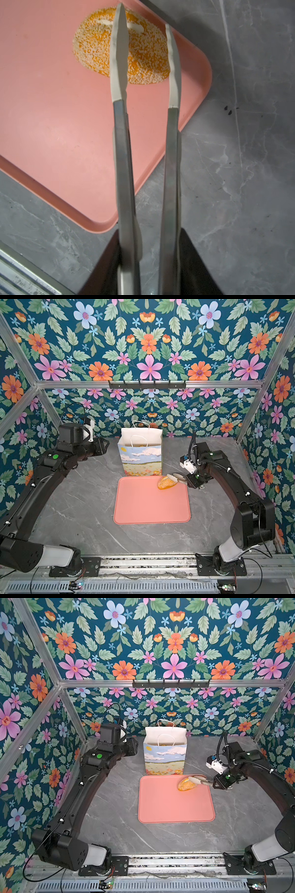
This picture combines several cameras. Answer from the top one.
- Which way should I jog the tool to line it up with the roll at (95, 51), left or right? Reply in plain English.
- With respect to the fingers, the roll at (95, 51) is located on the left.
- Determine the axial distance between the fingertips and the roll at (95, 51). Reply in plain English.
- Counting only the direction the gripper points, the roll at (95, 51) is ahead of the jaw tips by 0.13 metres.
